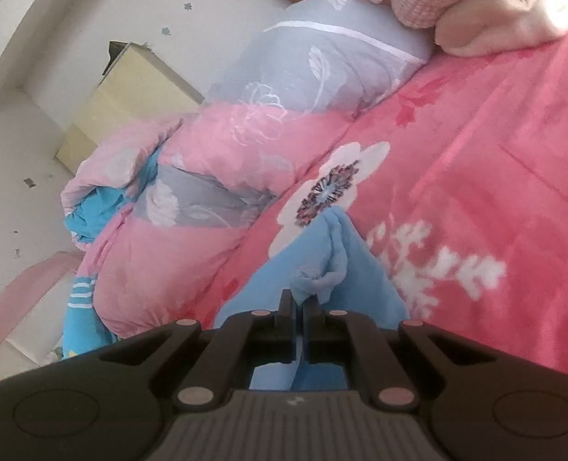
i need the depth for the spot at pixel (57, 27)
Tell me briefly.
Answer:
2.118 metres from the camera.
i need the depth for the spot at pixel (551, 258)
Tell me briefly.
Answer:
0.134 metres from the camera.
i need the depth for the spot at pixel (210, 62)
Tell me briefly.
Answer:
2.425 metres from the camera.
i need the depth for the spot at pixel (226, 14)
Tell me briefly.
Answer:
2.267 metres from the camera.
